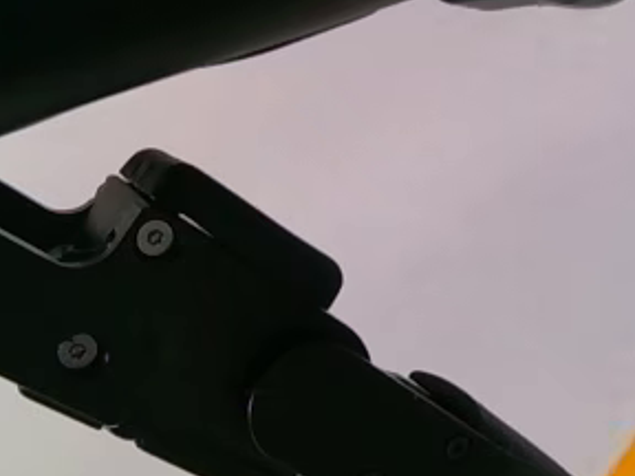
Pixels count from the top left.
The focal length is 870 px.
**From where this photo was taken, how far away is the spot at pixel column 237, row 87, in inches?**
Roughly 19.4 inches from the viewpoint.

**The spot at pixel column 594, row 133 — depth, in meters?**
About 0.357 meters.

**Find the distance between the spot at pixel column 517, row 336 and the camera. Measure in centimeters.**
It's roughly 30.1 centimeters from the lens.

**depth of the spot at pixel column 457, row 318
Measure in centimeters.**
Roughly 31.8 centimeters from the viewpoint.

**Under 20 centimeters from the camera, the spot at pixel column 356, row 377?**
yes

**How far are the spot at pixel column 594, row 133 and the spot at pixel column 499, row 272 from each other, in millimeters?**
About 82 millimeters.

